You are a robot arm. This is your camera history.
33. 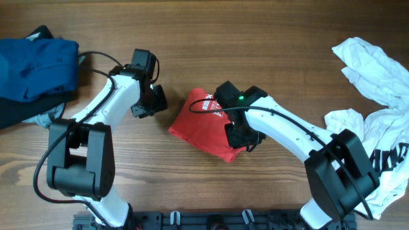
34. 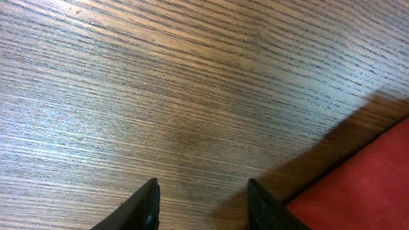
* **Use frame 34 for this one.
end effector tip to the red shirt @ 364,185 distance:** 97 mm
